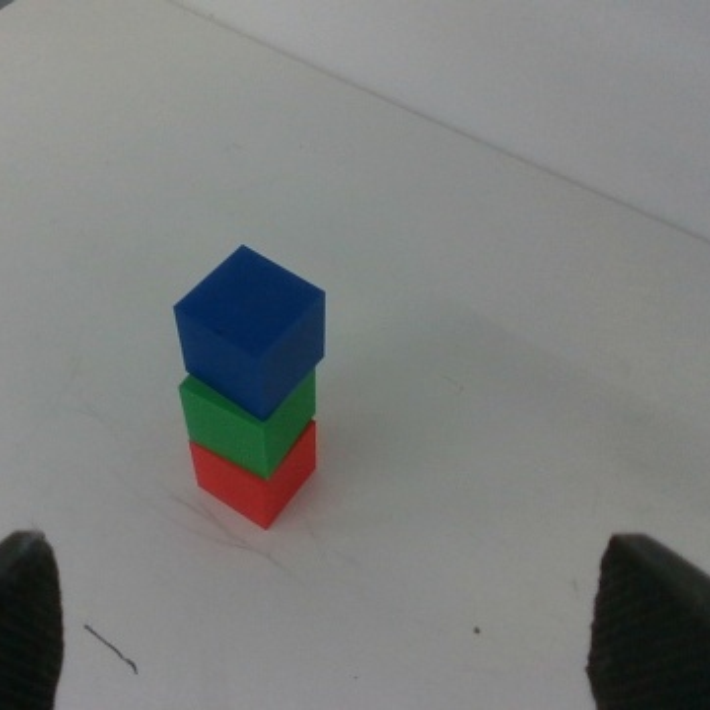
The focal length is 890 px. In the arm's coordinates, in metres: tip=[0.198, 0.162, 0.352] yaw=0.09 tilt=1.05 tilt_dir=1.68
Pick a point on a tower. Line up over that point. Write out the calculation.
Tower: pixel (247, 397)
Where the gripper would land: below the picture
Gap right in the picture ≈ -0.028 m
Gap up in the picture ≈ 0.199 m
Picture right, in the arm's axes = (cos(yaw), sin(yaw)) = (cos(0.09), sin(0.09)) = (0.996, 0.090)
Picture up, in the arm's axes = (-sin(yaw), cos(yaw)) = (-0.090, 0.996)
Move = gap right · picture right + gap up · picture up = -0.028 · (0.996, 0.090) + 0.199 · (-0.090, 0.996) = (-0.046, 0.196) m
Goal = tip + move = (0.198, 0.162) + (-0.046, 0.196) = (0.152, 0.358) m
Length of the move = √((-0.046)² + 0.196²) = 0.201 m
Lined up to begin with (within 0.02 m)? 0.201 ≥ 0.02, so no
